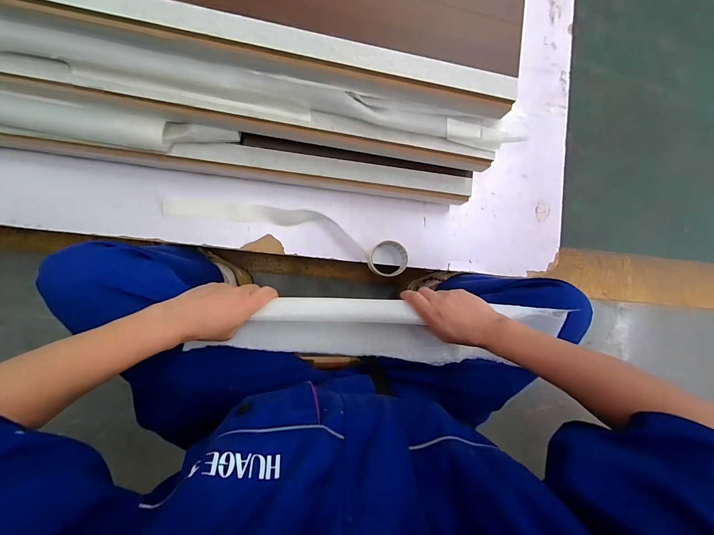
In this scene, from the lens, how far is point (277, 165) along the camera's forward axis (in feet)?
2.16

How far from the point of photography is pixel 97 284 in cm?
42.6

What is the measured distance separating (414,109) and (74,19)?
1.733ft

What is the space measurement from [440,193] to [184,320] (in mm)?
556

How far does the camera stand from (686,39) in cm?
119.5

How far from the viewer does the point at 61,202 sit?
2.244 feet

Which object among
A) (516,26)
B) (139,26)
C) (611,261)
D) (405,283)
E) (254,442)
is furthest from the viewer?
(611,261)

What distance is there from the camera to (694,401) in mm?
1072

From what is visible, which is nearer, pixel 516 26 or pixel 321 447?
pixel 321 447

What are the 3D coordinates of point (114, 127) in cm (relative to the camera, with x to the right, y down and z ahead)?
(-45.1, -26.0, 60.1)

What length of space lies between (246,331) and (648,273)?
1.23m

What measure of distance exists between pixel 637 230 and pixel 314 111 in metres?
1.36

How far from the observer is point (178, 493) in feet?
0.71

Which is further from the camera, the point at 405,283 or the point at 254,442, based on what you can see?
the point at 405,283

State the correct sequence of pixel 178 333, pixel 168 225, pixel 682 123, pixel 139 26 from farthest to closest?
1. pixel 682 123
2. pixel 168 225
3. pixel 139 26
4. pixel 178 333

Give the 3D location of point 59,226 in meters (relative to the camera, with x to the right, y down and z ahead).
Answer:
(-0.630, -0.086, 0.685)

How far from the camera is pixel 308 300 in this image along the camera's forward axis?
473 mm

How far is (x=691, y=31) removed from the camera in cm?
118.8

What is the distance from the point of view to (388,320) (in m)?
0.49

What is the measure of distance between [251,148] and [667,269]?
1280mm

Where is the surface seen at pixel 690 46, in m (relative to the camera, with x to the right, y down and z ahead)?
(1.224, -0.809, 1.184)

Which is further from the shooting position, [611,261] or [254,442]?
[611,261]

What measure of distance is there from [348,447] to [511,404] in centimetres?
104.1
